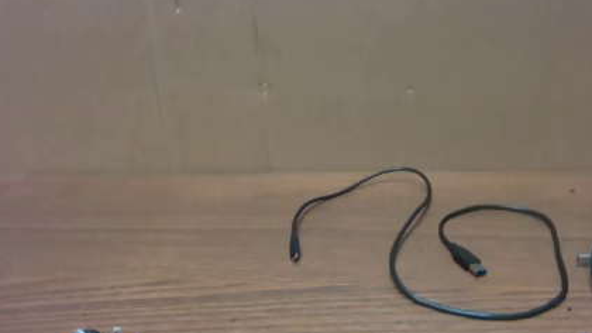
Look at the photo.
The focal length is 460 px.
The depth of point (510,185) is 54.4 cm.
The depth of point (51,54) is 66.2 cm.
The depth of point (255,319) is 37.3 cm.
